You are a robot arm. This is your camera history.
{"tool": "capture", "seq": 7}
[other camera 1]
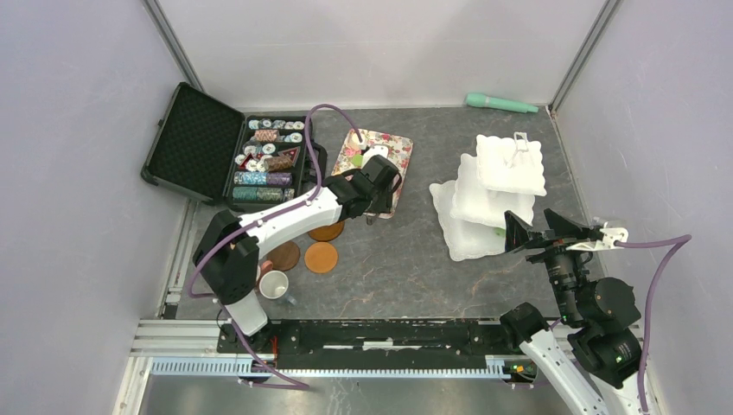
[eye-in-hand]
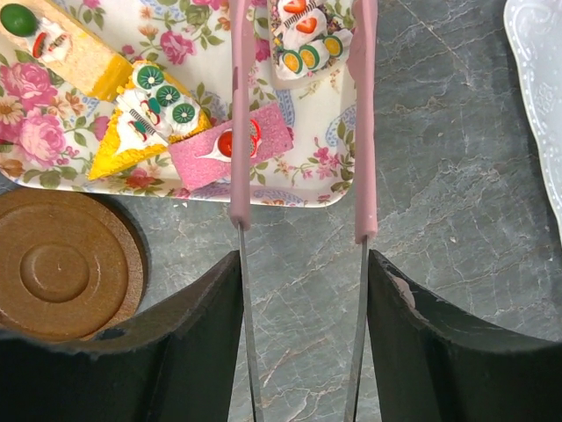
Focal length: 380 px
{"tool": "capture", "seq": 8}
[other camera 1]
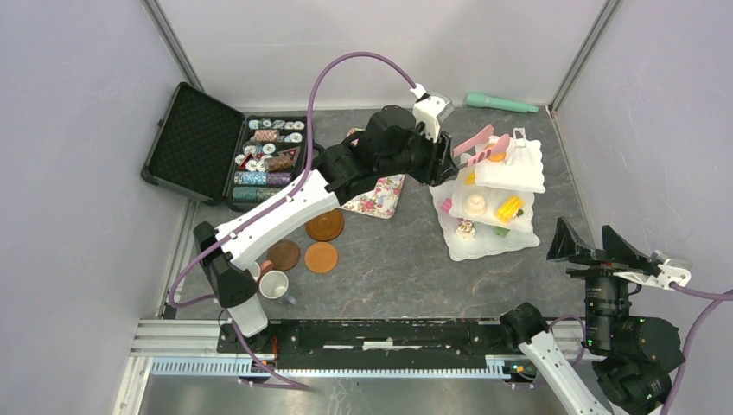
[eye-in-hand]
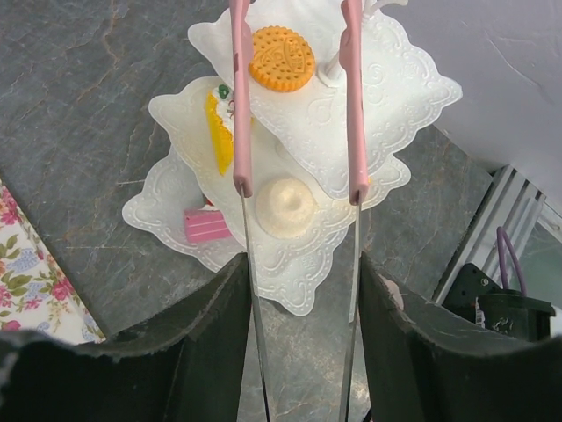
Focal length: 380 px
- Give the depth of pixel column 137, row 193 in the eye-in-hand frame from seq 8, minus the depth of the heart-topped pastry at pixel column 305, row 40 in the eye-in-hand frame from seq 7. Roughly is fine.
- 10 in
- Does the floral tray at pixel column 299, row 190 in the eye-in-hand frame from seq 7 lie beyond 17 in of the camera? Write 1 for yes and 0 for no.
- 0
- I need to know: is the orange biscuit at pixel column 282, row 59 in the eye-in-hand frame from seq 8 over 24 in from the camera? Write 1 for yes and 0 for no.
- 0
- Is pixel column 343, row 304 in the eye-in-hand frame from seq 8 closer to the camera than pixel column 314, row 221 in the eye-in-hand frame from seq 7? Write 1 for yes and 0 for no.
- 0
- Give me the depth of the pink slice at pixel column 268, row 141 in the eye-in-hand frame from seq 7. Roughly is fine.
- 8 in
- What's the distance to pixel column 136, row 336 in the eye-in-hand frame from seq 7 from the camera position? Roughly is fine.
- 3 in
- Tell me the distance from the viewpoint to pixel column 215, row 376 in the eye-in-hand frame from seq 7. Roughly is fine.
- 4 in
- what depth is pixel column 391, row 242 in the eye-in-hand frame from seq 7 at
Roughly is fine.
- 10 in
